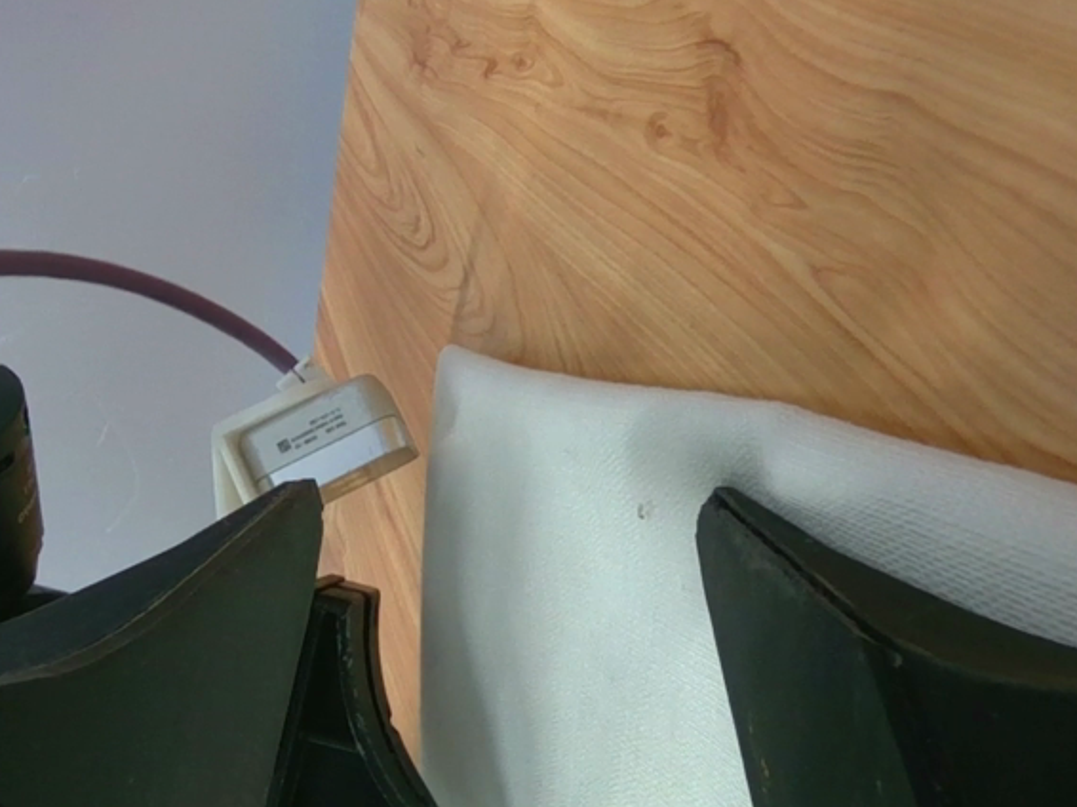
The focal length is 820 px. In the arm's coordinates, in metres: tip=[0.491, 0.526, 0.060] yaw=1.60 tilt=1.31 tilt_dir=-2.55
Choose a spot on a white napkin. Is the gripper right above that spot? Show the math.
White napkin: at (581, 767)
Where the gripper would land: (671, 504)
Gap right in the image: about -0.043 m
Gap up in the image: about -0.066 m
Image right, in the arm's axes = (cos(yaw), sin(yaw)) = (cos(1.60), sin(1.60)) = (-0.029, 1.000)
Image up, in the arm's axes = (-sin(yaw), cos(yaw)) = (-1.000, -0.029)
Move = gap right * image right + gap up * image up = -0.043 * (-0.029, 1.000) + (-0.066) * (-1.000, -0.029) = (0.067, -0.041) m
New position = tip + move = (0.491, 0.526) + (0.067, -0.041) = (0.558, 0.485) m
Length of the move = sqrt(0.067^2 + (-0.041)^2) = 0.079 m
Lined up (within 0.02 m)? 0.079 >= 0.02, so no
